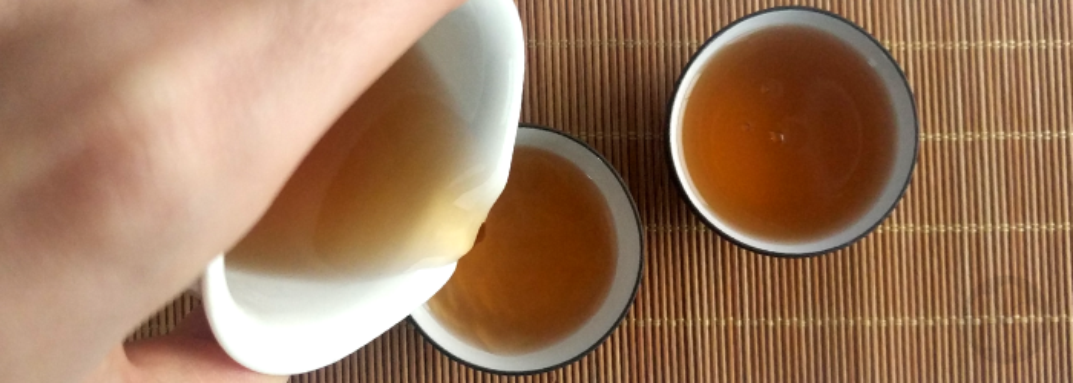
A grasp on the white teacup at (889, 86) requires a jaw opening of about 64 mm.
The camera is separated from the white teacup at (889, 86) by 293 mm.
